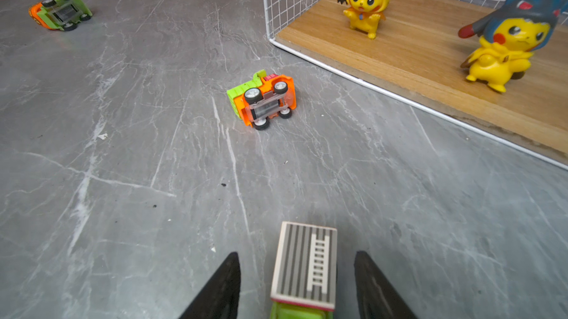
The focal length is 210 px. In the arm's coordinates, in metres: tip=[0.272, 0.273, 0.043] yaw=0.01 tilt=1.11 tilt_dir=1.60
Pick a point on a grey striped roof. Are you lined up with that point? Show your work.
Grey striped roof: pixel (303, 279)
Going straight down, the gripper lands at: (295, 262)
Error right in the picture ≈ 0.004 m
Error up in the picture ≈ -0.006 m
Picture right, in the arm's axes = (cos(yaw), sin(yaw)) = (cos(0.01), sin(0.01)) = (1.000, 0.010)
Picture up, in the arm's axes = (-sin(yaw), cos(yaw)) = (-0.010, 1.000)
Move = error right · picture right + error up · picture up = 0.004 · (1.000, 0.010) + (-0.006) · (-0.010, 1.000) = (0.004, -0.006) m
New position = tip + move = (0.272, 0.273) + (0.004, -0.006) = (0.276, 0.267) m
Length of the move = √(0.004² + (-0.006)²) = 0.007 m
Lined up (within 0.02 m)? 0.007 < 0.02, so yes
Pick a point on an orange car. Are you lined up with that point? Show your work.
Orange car: pixel (262, 101)
Going straight down, the gripper lands at: (295, 262)
Error right in the picture ≈ -0.025 m
Error up in the picture ≈ 0.104 m
Picture right, in the arm's axes = (cos(yaw), sin(yaw)) = (cos(0.01), sin(0.01)) = (1.000, 0.010)
Picture up, in the arm's axes = (-sin(yaw), cos(yaw)) = (-0.010, 1.000)
Move = error right · picture right + error up · picture up = -0.025 · (1.000, 0.010) + 0.104 · (-0.010, 1.000) = (-0.026, 0.104) m
New position = tip + move = (0.272, 0.273) + (-0.026, 0.104) = (0.246, 0.377) m
Length of the move = √((-0.026)² + 0.104²) = 0.107 m
Lined up (within 0.02 m)? 0.107 ≥ 0.02, so no
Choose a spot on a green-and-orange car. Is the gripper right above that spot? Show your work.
Green-and-orange car: pixel (61, 10)
Going straight down, the gripper lands at: (295, 262)
Error right in the picture ≈ -0.285 m
Error up in the picture ≈ 0.261 m
Picture right, in the arm's axes = (cos(yaw), sin(yaw)) = (cos(0.01), sin(0.01)) = (1.000, 0.010)
Picture up, in the arm's axes = (-sin(yaw), cos(yaw)) = (-0.010, 1.000)
Move = error right · picture right + error up · picture up = -0.285 · (1.000, 0.010) + 0.261 · (-0.010, 1.000) = (-0.288, 0.258) m
New position = tip + move = (0.272, 0.273) + (-0.288, 0.258) = (-0.016, 0.531) m
Length of the move = √((-0.288)² + 0.258²) = 0.387 m
Lined up (within 0.02 m)? 0.387 ≥ 0.02, so no
